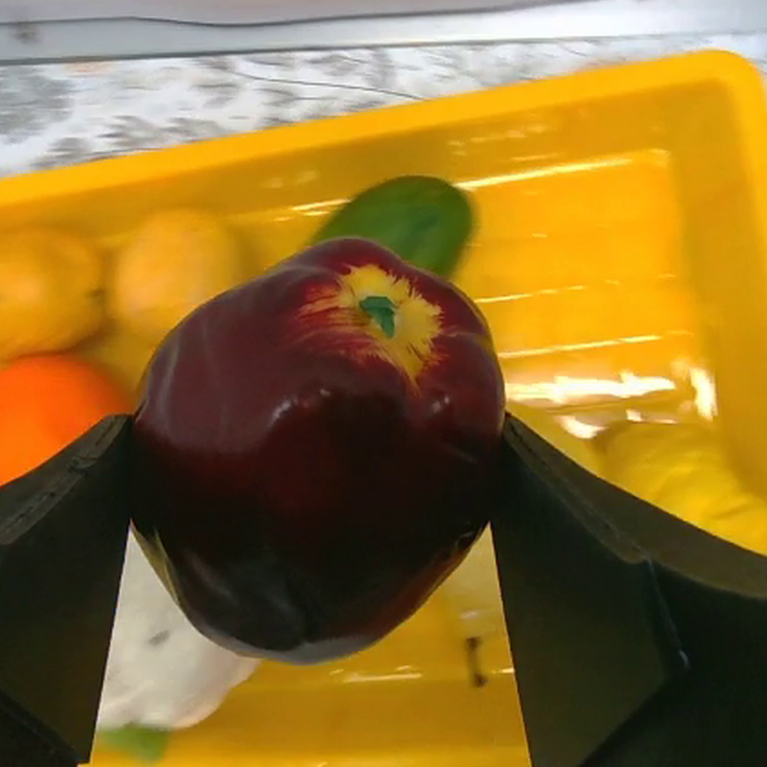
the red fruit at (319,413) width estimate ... 7 cm
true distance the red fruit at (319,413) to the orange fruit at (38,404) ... 21 cm
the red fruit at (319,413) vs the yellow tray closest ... the red fruit
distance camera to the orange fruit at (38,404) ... 28 cm
